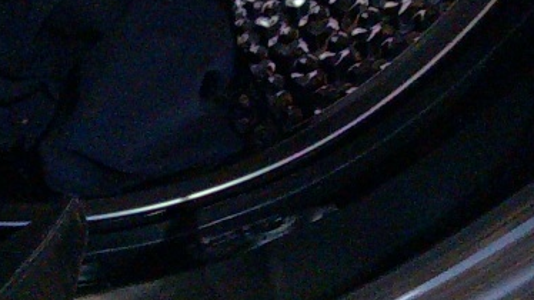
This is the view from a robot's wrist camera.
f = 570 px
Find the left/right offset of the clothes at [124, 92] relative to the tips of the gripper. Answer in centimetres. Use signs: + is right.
-8
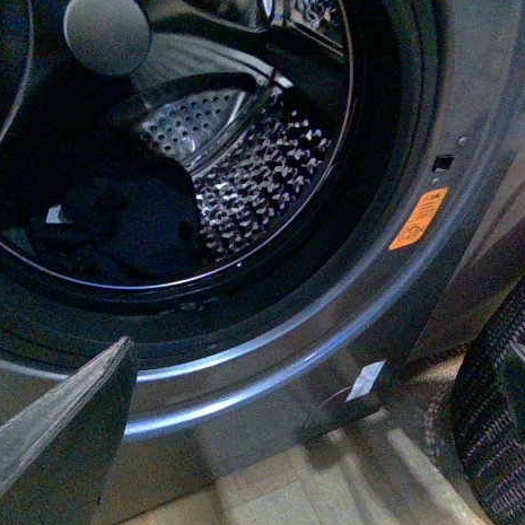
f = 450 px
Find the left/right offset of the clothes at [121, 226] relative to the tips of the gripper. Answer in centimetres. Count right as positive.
-17
